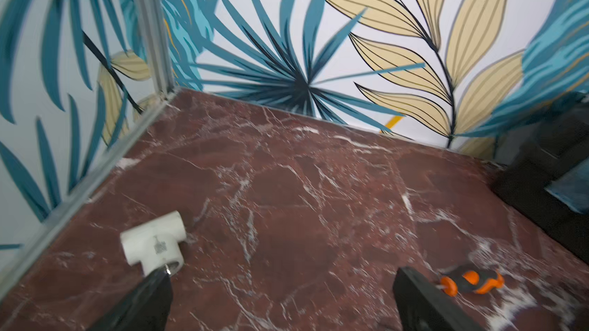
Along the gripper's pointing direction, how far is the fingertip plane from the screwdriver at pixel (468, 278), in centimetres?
14.7 centimeters

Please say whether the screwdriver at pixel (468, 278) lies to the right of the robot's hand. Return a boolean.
true

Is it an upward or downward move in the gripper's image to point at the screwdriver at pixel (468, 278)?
down

